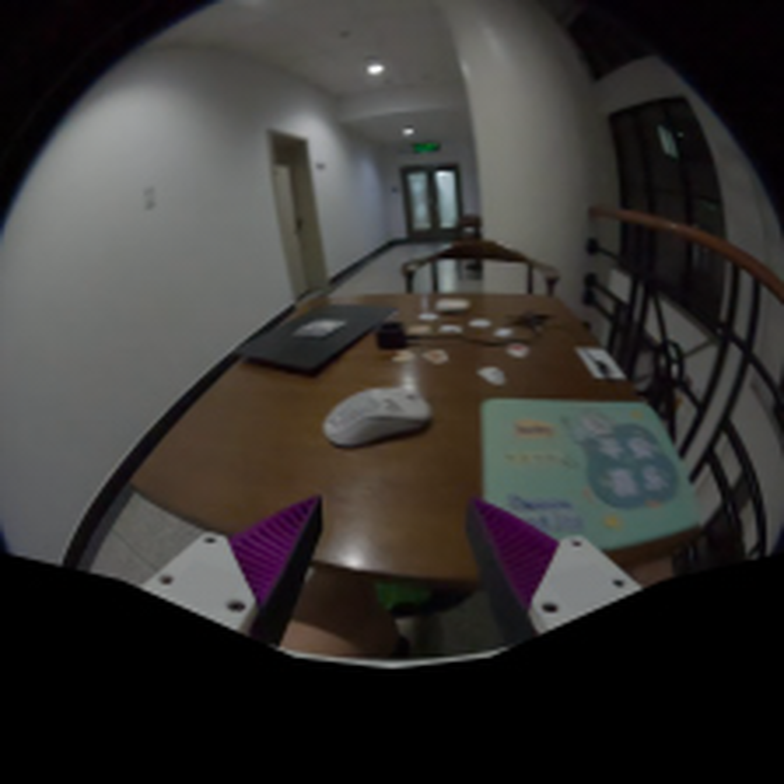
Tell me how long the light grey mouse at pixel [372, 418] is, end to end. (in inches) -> 4.9 in.
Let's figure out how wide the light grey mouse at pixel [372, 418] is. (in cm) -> 6.4 cm.
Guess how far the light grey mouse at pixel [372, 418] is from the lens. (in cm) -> 33.7 cm.
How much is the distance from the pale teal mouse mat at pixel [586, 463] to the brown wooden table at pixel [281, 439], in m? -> 0.351 m.
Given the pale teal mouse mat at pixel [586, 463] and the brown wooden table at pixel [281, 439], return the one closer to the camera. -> The pale teal mouse mat.
